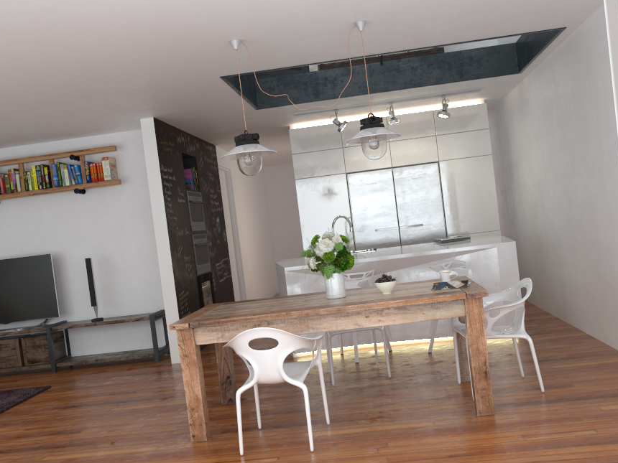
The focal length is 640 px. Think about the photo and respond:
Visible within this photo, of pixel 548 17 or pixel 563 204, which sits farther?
pixel 563 204

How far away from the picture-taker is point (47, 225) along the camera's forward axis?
719 cm

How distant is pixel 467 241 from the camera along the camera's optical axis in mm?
6176

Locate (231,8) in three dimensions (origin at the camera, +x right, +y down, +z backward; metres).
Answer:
(-0.44, -1.27, -3.67)

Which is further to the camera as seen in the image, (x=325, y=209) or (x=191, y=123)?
(x=325, y=209)

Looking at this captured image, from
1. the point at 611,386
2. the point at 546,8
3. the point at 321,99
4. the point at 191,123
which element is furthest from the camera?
the point at 191,123

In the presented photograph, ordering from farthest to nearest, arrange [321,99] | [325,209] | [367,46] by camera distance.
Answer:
[325,209] > [321,99] > [367,46]

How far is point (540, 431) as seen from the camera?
3.33m

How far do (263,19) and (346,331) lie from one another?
2.31m

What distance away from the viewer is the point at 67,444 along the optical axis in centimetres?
415

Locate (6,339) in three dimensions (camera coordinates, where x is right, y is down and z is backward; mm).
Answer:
(-3314, 1181, -7015)

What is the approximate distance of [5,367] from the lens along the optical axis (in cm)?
695

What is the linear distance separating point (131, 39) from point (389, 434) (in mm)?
2842

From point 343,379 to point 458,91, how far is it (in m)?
3.60

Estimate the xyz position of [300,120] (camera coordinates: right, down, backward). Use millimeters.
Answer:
(-106, -1332, -7669)

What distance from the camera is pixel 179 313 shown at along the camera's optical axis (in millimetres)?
6499

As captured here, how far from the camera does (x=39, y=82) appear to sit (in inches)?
186

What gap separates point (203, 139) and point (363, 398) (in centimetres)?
489

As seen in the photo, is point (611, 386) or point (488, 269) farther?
point (488, 269)

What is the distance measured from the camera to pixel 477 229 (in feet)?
25.1

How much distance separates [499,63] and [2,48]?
14.9ft

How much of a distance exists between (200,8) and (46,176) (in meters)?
4.10

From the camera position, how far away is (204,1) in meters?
3.50
